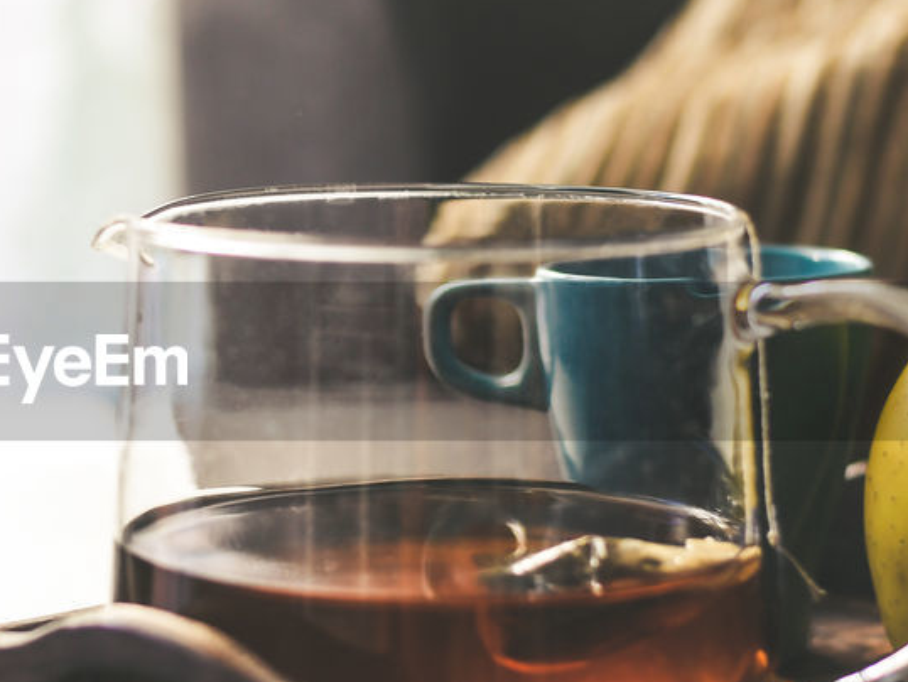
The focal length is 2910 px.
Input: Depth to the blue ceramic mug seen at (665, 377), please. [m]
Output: 0.674 m
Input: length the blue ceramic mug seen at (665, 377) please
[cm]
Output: 10.2 cm
